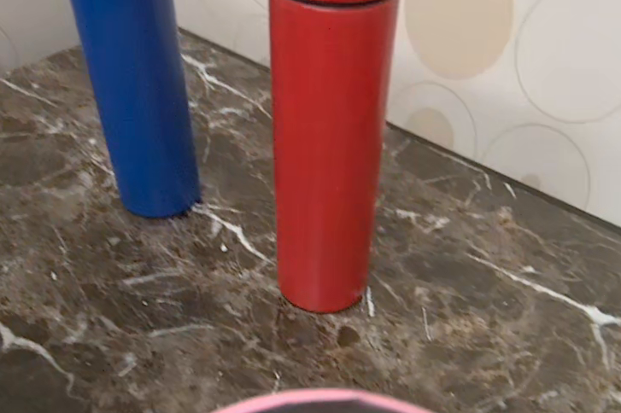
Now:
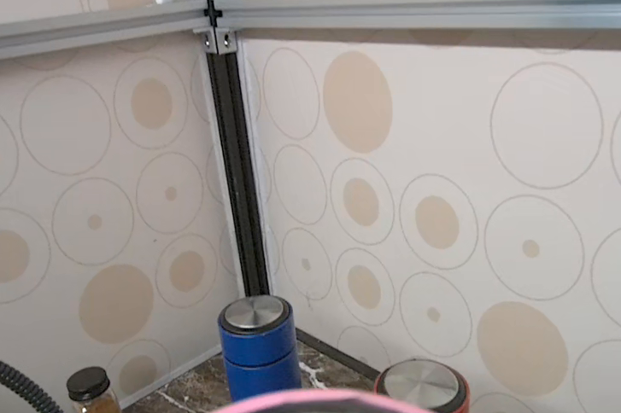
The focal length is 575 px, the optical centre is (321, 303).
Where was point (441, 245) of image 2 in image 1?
out of view
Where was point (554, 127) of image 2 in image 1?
out of view
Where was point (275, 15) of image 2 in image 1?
out of view
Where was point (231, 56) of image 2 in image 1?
out of view
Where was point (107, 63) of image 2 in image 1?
out of view
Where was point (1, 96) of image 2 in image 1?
out of view
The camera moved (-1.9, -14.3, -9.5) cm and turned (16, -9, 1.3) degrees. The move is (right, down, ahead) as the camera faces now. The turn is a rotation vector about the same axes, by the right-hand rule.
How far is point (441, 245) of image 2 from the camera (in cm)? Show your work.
In image 1: out of view, so can't triangulate
Depth by eye ≈ 64.9 cm
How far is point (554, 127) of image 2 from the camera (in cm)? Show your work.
In image 1: out of view, so can't triangulate
Depth by eye ≈ 50.6 cm
